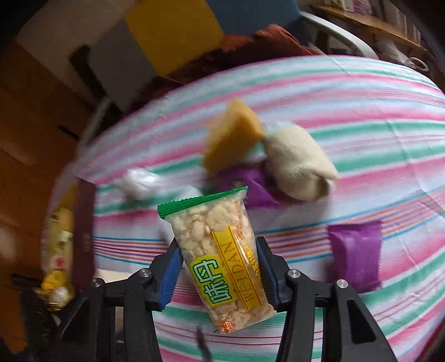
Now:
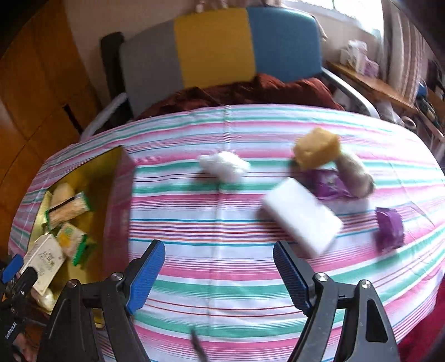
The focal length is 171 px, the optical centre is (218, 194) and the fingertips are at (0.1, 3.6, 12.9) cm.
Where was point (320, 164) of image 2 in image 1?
[237, 157]
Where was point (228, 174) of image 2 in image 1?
[135, 192]
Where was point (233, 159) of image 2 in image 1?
[136, 177]
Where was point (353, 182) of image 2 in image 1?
[283, 182]
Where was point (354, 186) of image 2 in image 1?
[288, 187]
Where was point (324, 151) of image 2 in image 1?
[230, 142]
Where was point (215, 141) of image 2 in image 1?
[144, 147]
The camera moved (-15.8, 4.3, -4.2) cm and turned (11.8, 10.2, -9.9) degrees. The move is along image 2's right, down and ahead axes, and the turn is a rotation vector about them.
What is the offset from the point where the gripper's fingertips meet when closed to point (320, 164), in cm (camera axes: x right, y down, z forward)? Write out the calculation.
In image 1: (237, 157)
Lens distortion: too large to triangulate
Estimated depth ≈ 20.3 cm
Right of the camera ≈ 14.0 cm
Down from the camera ≈ -4.2 cm
Offset = (right, down, depth) − fingertips = (14.0, -4.2, 20.3) − (0.1, 3.6, 12.9) = (13.9, -7.8, 7.4) cm
Is that point where the fingertips would close? no
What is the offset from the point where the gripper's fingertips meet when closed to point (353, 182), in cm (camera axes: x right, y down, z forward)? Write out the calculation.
In image 1: (283, 182)
Lens distortion: too large to triangulate
Estimated depth ≈ 17.9 cm
Right of the camera ≈ 18.3 cm
Down from the camera ≈ -1.6 cm
Offset = (right, down, depth) − fingertips = (18.3, -1.6, 17.9) − (0.1, 3.6, 12.9) = (18.2, -5.2, 5.0) cm
Is that point where the fingertips would close? no
